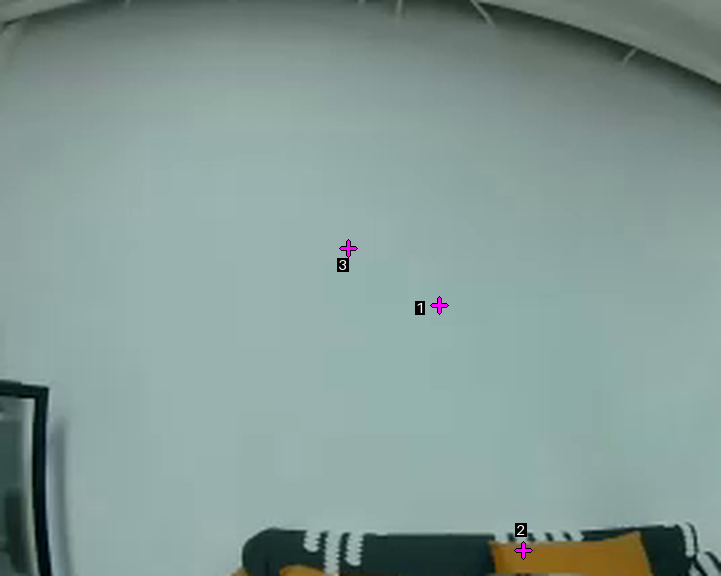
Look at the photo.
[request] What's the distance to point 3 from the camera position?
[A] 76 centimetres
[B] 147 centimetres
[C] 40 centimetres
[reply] [B] 147 centimetres
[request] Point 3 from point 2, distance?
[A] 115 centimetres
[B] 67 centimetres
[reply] [A] 115 centimetres
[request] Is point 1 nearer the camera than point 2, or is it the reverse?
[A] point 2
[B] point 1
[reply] [A] point 2
